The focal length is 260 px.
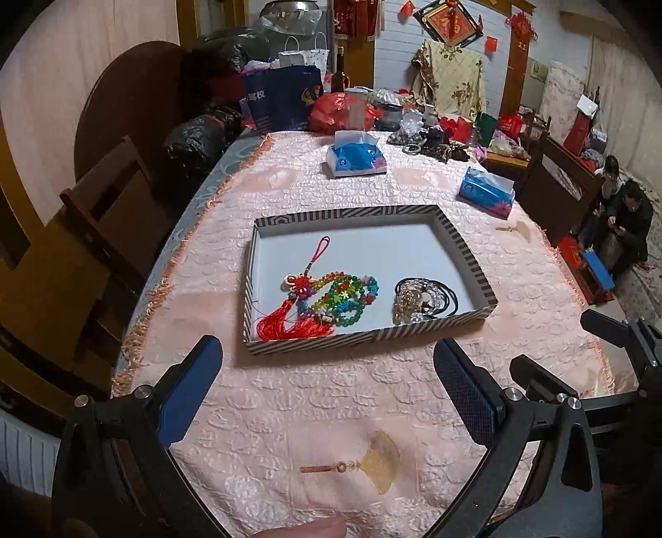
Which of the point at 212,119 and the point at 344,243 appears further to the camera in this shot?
the point at 212,119

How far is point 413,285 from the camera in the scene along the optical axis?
1.160 ft

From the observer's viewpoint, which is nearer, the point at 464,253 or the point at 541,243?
the point at 464,253

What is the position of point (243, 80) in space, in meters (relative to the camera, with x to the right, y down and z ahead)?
(-0.285, -0.650, 0.658)

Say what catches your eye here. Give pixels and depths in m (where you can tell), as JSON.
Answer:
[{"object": "black cord necklace", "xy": [428, 298]}, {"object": "striped tray", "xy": [372, 335], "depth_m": 0.283}, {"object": "red tassel charm", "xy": [277, 324], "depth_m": 0.316}, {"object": "green bead bracelet", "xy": [346, 295]}]

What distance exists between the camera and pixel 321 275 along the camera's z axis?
1.225 ft

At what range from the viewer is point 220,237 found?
1.439 ft

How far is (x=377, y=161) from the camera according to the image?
56.5 centimetres

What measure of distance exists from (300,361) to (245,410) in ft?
0.290

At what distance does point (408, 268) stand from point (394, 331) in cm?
12.9

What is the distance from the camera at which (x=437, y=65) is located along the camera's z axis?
6.176 feet

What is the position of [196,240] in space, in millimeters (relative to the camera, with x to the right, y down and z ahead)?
(-248, -58, 437)

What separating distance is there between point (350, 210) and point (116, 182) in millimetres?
769

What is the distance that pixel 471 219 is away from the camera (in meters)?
0.461

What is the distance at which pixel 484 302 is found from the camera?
0.313 meters

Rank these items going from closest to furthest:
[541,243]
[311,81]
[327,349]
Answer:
[327,349]
[541,243]
[311,81]

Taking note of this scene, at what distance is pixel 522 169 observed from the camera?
5.216 feet

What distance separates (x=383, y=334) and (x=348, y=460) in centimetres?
14.9
